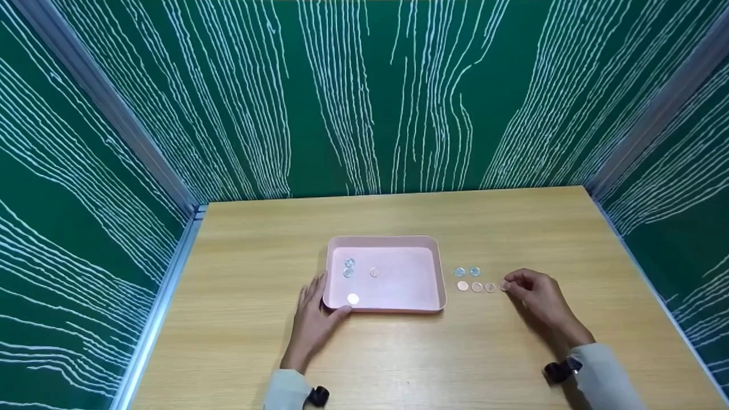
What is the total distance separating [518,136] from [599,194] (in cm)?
35.2

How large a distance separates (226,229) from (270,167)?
215 millimetres

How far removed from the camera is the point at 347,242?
2.514 feet

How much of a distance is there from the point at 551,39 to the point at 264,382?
2.799 feet

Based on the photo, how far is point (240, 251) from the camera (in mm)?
785

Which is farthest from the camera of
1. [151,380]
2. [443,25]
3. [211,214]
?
[211,214]

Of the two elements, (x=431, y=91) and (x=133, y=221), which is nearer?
(x=431, y=91)

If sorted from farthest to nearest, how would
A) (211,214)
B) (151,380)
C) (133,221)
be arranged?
1. (211,214)
2. (133,221)
3. (151,380)

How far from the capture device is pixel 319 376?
594mm

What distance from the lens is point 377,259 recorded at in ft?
2.457

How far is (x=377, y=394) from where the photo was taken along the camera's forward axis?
0.569 metres

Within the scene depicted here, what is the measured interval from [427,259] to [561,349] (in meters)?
0.310

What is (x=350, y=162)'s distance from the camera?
0.806 metres

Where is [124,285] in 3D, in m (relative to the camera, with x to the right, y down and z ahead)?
(-0.516, 0.178, 0.684)

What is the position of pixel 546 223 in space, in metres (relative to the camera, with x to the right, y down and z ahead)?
(0.500, 0.041, 0.767)

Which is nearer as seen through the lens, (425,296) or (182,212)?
(425,296)

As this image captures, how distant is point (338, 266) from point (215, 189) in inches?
17.56

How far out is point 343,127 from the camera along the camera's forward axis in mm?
717

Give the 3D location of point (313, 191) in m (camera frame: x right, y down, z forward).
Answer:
(-0.110, -0.047, 0.909)

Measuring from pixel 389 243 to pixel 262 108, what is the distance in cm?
43.9

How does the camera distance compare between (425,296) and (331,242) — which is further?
(331,242)

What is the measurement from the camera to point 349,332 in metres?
0.647

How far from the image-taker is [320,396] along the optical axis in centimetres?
55.6
